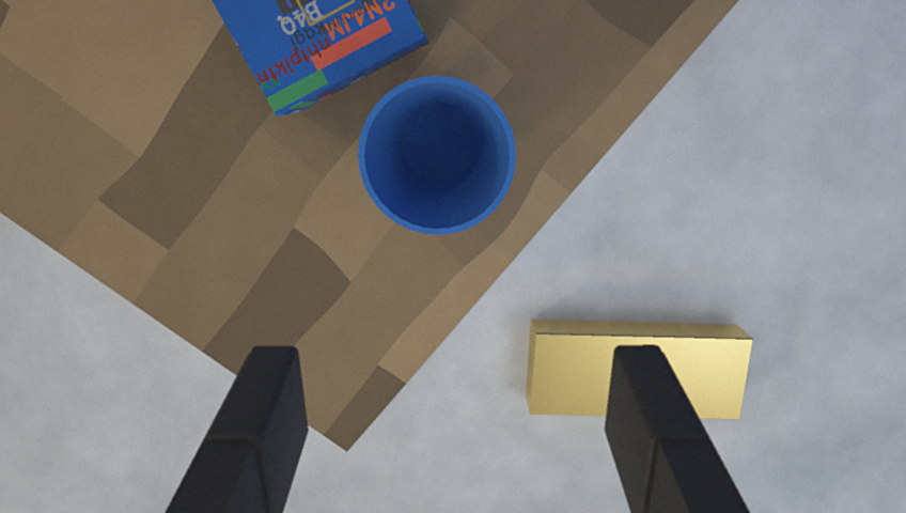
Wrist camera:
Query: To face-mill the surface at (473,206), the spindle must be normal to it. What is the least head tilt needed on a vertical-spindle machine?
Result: around 83 deg
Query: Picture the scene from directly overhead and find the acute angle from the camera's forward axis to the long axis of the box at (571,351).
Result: around 87 deg
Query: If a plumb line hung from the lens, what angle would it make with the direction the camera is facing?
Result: around 15 deg
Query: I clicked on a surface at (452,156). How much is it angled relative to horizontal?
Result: around 0 deg
